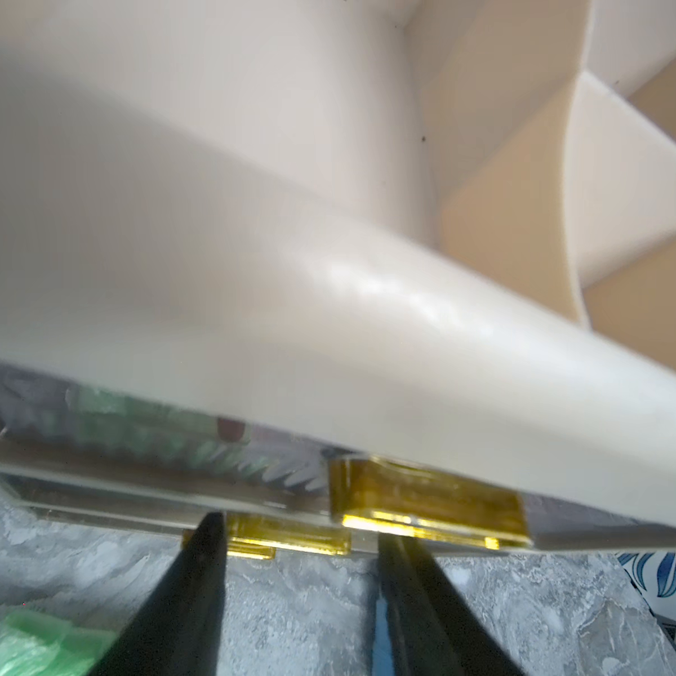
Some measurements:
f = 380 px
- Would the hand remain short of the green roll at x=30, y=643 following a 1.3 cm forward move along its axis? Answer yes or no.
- Yes.
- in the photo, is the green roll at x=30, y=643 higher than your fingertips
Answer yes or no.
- No.
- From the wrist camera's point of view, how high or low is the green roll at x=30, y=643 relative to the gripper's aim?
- Down 10.2 cm.
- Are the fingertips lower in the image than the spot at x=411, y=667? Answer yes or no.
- No.
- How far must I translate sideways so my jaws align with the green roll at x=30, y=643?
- Left 11.8 cm.
